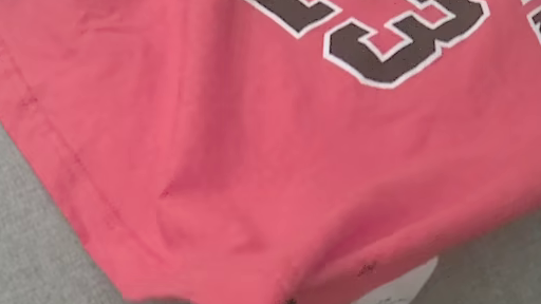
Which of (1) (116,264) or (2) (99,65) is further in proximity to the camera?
(2) (99,65)

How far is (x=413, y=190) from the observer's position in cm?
17.3

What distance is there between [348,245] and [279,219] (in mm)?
29

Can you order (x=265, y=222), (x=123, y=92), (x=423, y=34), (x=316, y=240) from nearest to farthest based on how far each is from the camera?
(x=316, y=240), (x=265, y=222), (x=123, y=92), (x=423, y=34)

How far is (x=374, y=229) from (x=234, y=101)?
0.284 feet

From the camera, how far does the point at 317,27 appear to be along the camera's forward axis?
9.72 inches

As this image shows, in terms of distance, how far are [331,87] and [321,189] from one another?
5.5 centimetres

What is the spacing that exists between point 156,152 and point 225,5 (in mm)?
83

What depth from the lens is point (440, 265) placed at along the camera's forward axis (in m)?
0.181

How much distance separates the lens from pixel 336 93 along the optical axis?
221 millimetres

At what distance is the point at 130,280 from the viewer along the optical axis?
0.513 ft

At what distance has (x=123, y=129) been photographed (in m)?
0.206

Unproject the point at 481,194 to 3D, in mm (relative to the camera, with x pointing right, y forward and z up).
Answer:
(69, 171, -14)

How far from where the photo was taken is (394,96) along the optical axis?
21.9 centimetres

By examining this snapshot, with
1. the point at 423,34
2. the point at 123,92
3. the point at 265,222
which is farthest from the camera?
the point at 423,34

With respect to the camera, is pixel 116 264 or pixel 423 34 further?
pixel 423 34

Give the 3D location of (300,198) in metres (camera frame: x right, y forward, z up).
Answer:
(0.011, 0.181, -0.016)

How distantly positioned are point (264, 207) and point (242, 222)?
0.012 m

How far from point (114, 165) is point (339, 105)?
0.091 meters

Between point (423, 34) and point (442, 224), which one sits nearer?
point (442, 224)

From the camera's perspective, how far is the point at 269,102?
218 mm

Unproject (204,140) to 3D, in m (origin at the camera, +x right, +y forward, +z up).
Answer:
(-0.025, 0.198, 0.004)

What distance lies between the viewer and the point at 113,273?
16.1 centimetres
